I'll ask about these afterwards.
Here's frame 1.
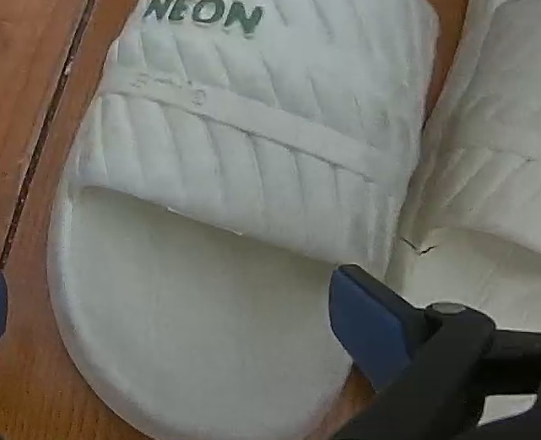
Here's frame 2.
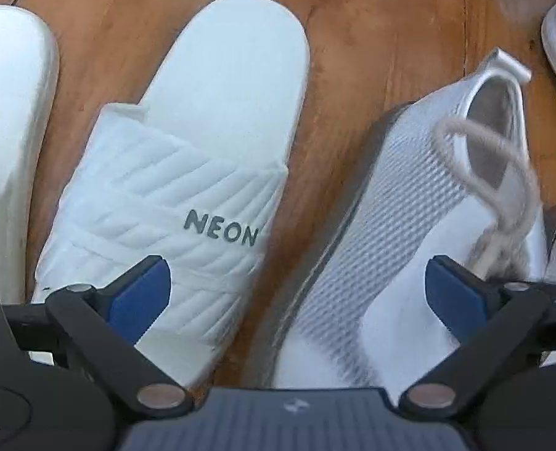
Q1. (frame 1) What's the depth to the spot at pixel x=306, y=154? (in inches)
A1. 6.6 in.

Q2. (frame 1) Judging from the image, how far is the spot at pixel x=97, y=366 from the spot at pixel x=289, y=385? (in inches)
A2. 2.2 in.

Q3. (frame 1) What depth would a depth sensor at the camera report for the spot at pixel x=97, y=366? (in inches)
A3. 6.8 in.

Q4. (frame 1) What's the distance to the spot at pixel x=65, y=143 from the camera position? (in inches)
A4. 8.6 in.

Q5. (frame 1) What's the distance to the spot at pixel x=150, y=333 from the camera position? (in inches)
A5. 6.9 in.

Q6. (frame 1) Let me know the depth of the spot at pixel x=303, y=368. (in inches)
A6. 7.0 in.

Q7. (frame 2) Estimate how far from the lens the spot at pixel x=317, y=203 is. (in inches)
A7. 11.1 in.

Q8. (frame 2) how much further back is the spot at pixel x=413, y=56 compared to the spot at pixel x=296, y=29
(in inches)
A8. 2.2 in.

